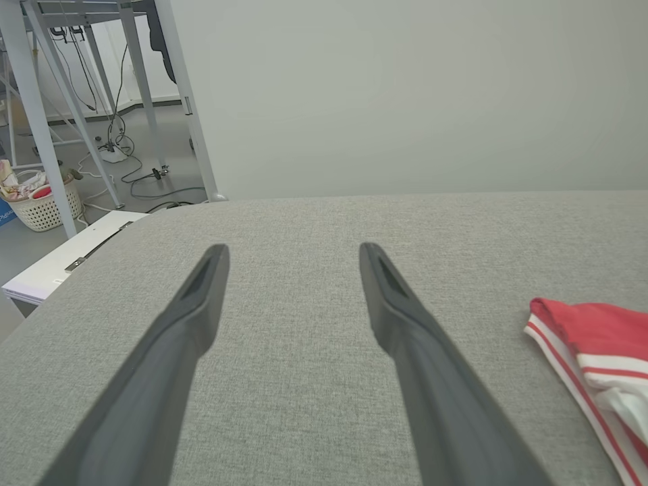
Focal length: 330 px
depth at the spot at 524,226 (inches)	13.5
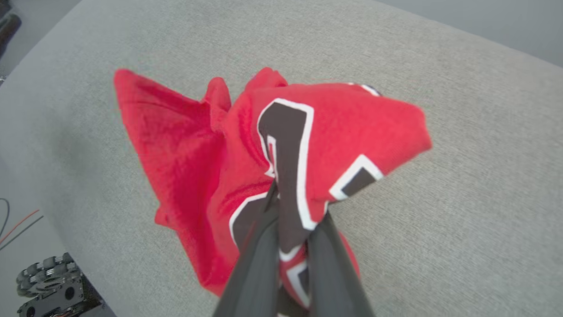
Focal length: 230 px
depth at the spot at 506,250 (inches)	6.9
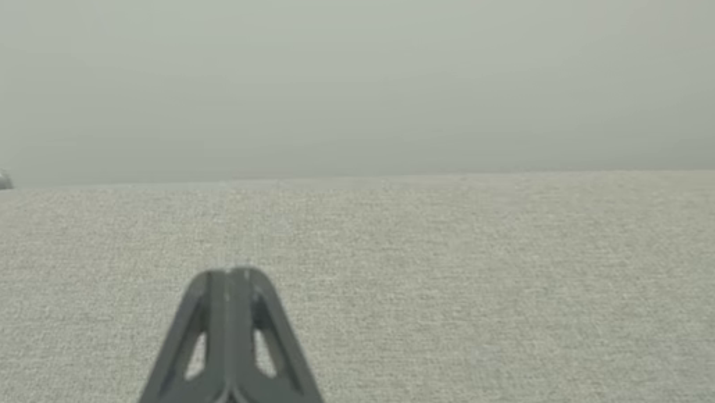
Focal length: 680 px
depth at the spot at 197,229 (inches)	15.8
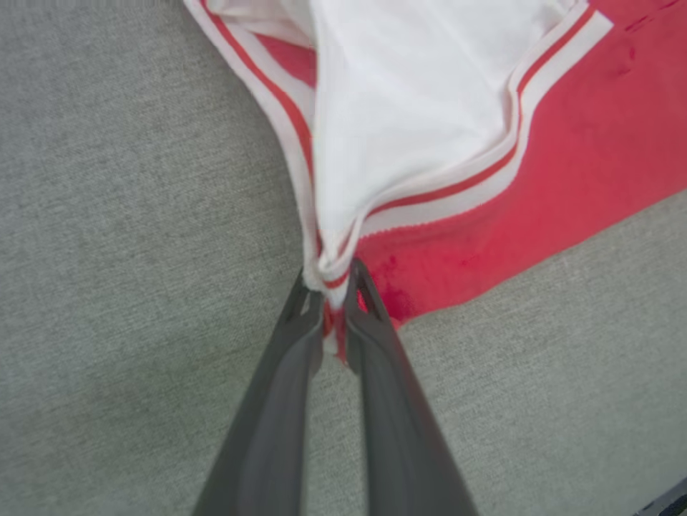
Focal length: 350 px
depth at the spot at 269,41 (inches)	4.8
